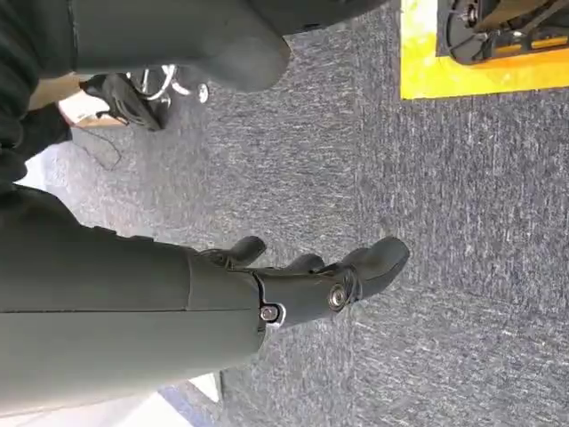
What distance separates the surface at <383, 326> from the camera, in inches? Answer in JSON.
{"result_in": 29.1}

What distance separates the surface at <358, 202> from the camera, in inches? Answer in JSON.
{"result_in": 28.8}

What distance separates the surface at <389, 148> from the camera, in inches? Answer in JSON.
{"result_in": 26.3}

What distance separates the surface at <197, 198> from the camera, in inches? Answer in JSON.
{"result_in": 44.5}

